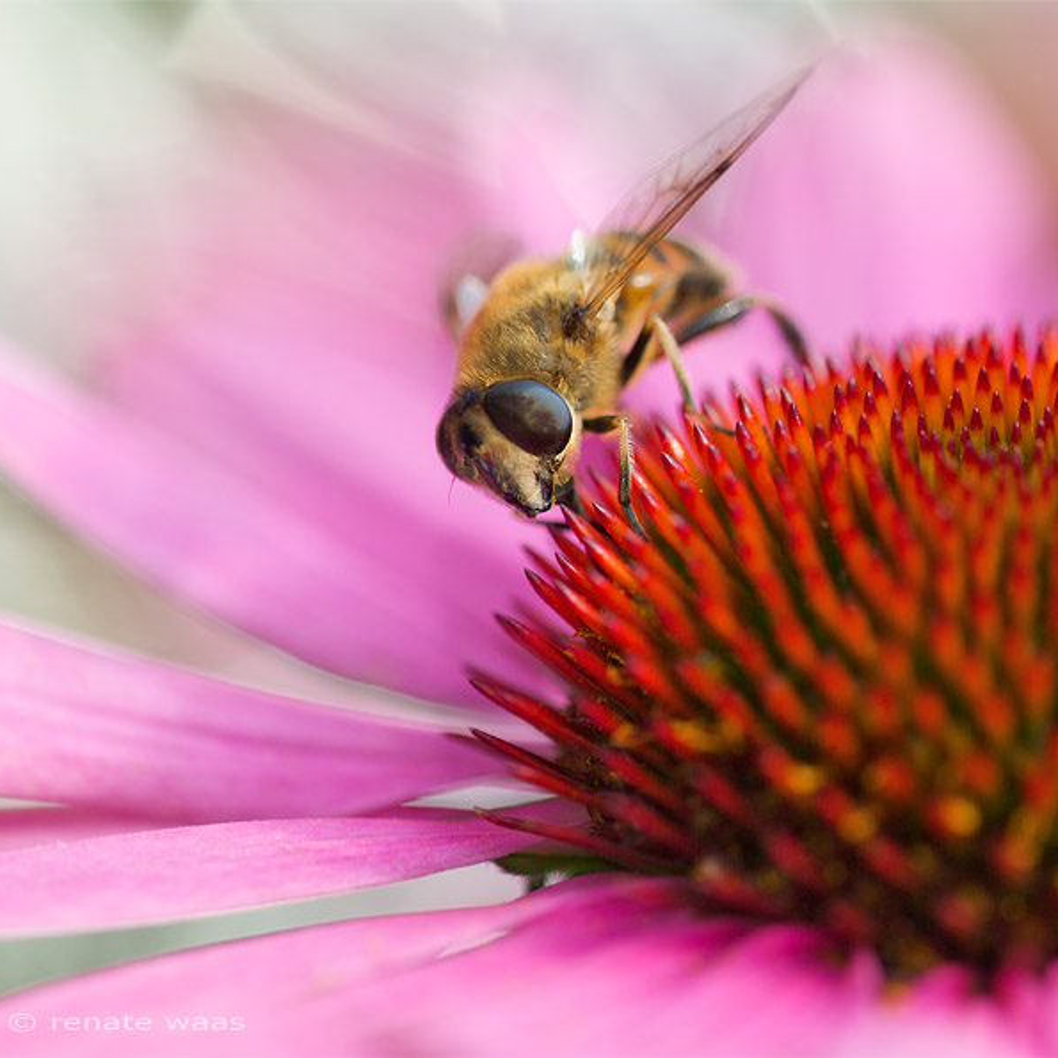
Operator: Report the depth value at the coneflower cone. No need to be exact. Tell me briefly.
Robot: 60 mm, roughly.
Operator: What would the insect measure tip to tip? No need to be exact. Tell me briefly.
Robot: Estimated 16 mm.
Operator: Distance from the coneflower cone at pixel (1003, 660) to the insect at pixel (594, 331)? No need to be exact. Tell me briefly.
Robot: 19 mm or so.
